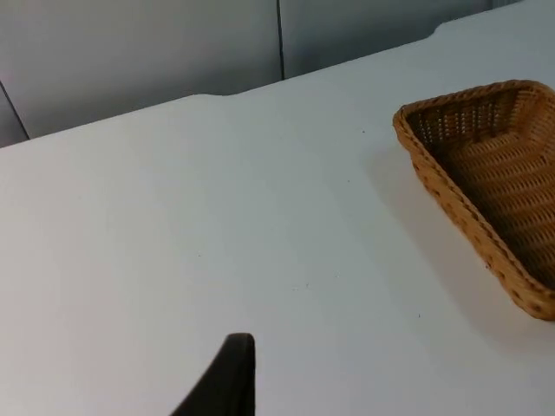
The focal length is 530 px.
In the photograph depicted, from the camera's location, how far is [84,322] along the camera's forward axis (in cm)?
51.3

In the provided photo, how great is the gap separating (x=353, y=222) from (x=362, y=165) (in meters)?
0.097

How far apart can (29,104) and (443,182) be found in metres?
0.577

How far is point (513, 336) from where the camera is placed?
468 mm

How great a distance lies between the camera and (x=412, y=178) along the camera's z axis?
0.623m

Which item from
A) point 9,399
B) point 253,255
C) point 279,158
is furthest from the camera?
point 279,158

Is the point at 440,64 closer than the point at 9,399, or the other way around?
the point at 9,399

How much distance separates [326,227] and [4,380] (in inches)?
13.35

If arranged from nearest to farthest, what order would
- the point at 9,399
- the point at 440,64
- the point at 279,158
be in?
the point at 9,399, the point at 279,158, the point at 440,64

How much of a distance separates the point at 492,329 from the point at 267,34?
0.546 meters

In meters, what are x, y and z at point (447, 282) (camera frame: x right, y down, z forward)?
(0.161, 0.062, 0.515)

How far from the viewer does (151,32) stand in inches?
29.55

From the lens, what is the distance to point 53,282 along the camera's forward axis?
553 millimetres

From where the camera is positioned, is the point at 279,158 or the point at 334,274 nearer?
the point at 334,274

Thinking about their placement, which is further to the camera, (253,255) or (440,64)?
(440,64)

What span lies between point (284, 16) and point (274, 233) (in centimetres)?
38.9

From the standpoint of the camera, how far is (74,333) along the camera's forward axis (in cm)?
50.6

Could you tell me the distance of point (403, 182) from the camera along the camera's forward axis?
0.621 meters

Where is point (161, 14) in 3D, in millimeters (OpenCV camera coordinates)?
(-164, -280, 739)

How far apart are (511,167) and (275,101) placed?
1.081ft

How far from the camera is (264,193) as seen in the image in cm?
62.6

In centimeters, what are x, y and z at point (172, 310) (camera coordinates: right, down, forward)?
(-10.5, 9.0, 51.5)

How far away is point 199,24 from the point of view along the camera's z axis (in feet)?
2.516
